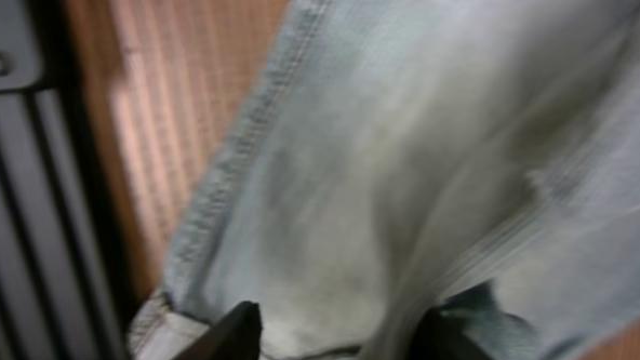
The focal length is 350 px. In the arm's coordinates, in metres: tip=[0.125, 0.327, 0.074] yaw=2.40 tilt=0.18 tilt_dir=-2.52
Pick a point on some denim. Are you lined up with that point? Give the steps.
Denim: at (448, 160)
Going straight down, the gripper lands at: (327, 220)
Gap right in the picture ~ 0.057 m
Gap up in the picture ~ 0.031 m
Picture right, in the arm's axes = (cos(yaw), sin(yaw)) = (cos(2.40), sin(2.40)) = (-0.737, 0.675)
Picture up, in the arm's axes = (-sin(yaw), cos(yaw)) = (-0.675, -0.737)
Move = gap right * picture right + gap up * picture up = 0.057 * (-0.737, 0.675) + 0.031 * (-0.675, -0.737) = (-0.063, 0.016) m
Target = tip + move = (0.125, 0.327) + (-0.063, 0.016) = (0.062, 0.343) m
Length of the move = sqrt((-0.063)**2 + 0.016**2) = 0.065 m
Lined up (within 0.02 m)? 0.065 >= 0.02, so no
